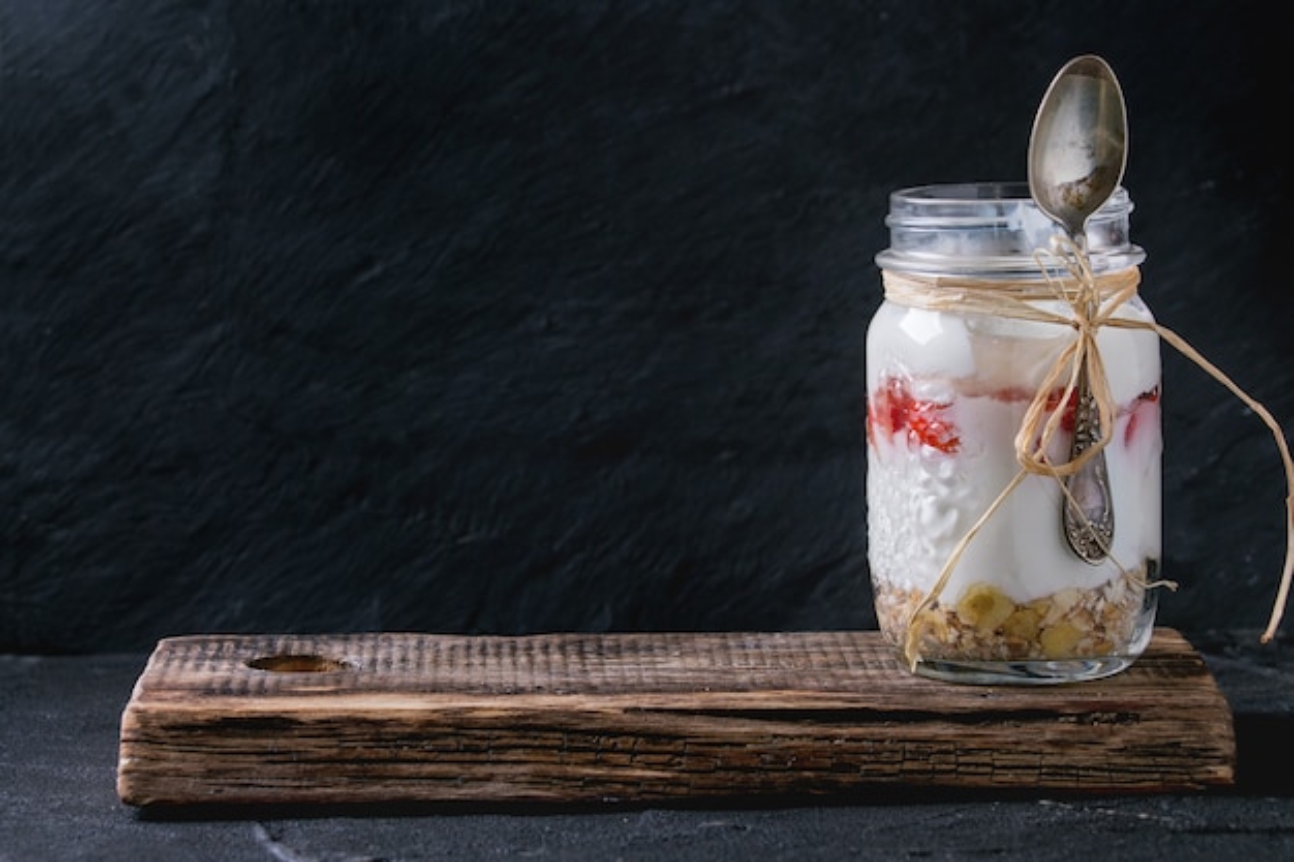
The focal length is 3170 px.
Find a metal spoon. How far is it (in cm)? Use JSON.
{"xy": [1071, 199], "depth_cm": 85.8}
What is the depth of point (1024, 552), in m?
0.858
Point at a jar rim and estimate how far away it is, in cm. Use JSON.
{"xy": [993, 230], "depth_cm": 86.7}
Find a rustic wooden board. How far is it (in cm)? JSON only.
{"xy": [639, 720], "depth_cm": 85.1}
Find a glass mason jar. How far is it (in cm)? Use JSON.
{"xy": [966, 445], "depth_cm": 86.0}
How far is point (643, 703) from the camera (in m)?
0.852
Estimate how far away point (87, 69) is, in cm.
97.0
